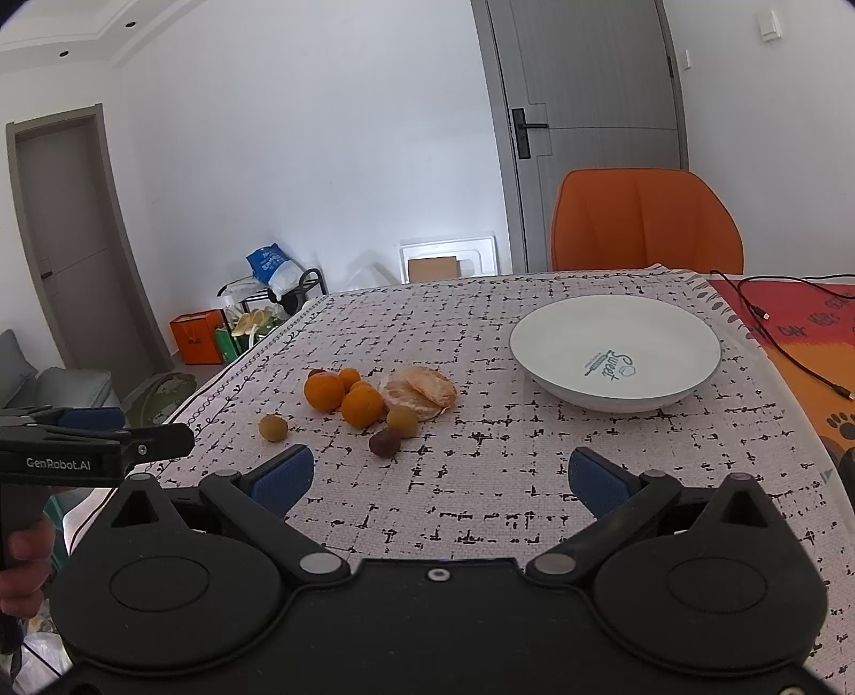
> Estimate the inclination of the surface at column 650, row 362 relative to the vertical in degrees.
85
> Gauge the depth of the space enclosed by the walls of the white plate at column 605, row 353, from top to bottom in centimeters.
3.3
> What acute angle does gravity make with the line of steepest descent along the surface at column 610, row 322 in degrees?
56
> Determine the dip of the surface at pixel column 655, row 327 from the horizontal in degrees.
34
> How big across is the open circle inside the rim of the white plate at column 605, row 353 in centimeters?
19.1
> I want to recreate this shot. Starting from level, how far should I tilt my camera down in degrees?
27
